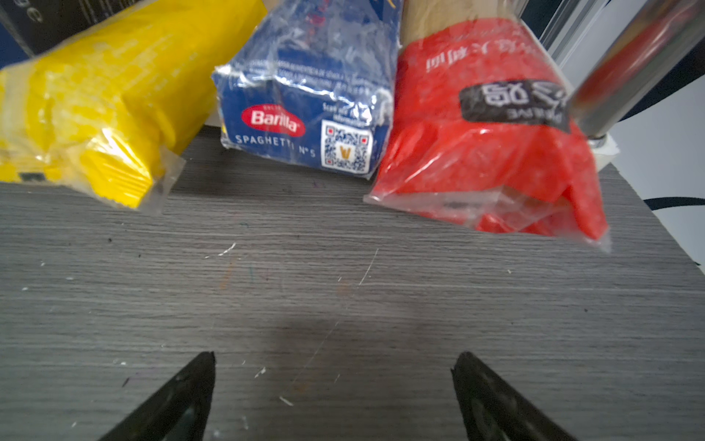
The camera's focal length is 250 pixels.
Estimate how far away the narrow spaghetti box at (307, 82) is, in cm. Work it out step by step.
Real size: about 6.4 cm
Edge pixels: (212, 74), (393, 90)
Size in the image = sqrt((393 - 212)^2 + (90 - 74)^2) = 182 px
Depth = focal length * real size / size in the image = 250 * 6.4 / 182 = 8.8 cm
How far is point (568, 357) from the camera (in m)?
0.137
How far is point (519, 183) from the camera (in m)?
0.081
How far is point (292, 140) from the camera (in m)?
0.100
